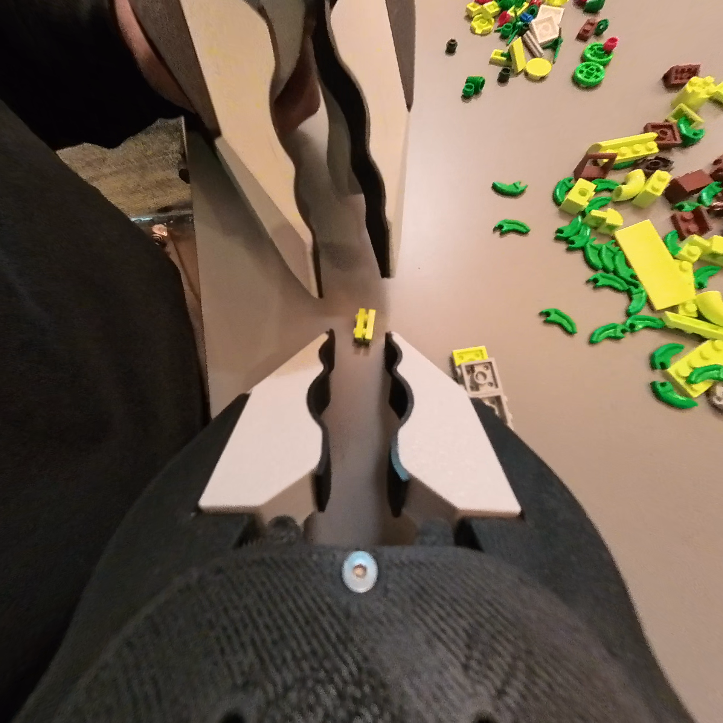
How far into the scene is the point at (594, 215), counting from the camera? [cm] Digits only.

16.5

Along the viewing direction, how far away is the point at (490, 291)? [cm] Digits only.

16.4

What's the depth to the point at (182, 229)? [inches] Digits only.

9.3

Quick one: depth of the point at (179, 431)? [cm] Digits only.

13.8

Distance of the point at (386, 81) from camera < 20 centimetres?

yep

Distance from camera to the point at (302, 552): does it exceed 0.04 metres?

yep

